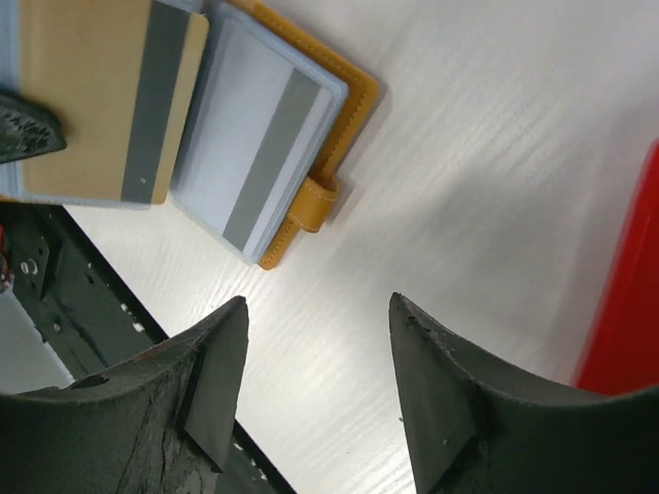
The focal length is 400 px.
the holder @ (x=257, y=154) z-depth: 0.167 m
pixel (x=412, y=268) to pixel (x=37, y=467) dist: 0.140 m
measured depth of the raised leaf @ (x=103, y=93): 0.147 m
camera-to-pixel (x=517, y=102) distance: 0.134 m
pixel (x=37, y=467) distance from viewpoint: 0.044 m
